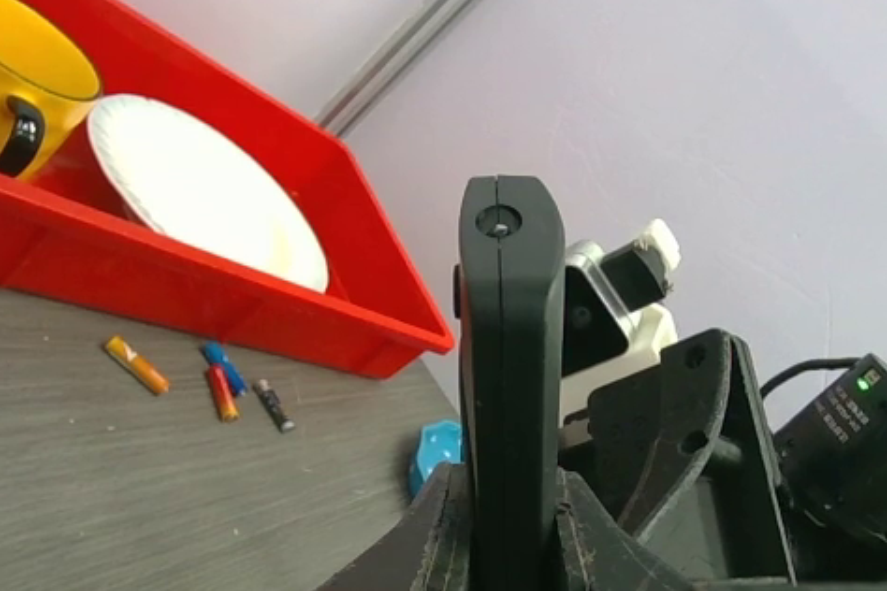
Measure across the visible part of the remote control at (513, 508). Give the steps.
True size ≈ 1.2 cm
Edge pixels: (470, 508), (554, 508)
Size in pixels = 554 - 470 = 84 px
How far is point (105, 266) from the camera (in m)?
0.424
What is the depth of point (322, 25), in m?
0.758
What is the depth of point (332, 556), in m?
0.491
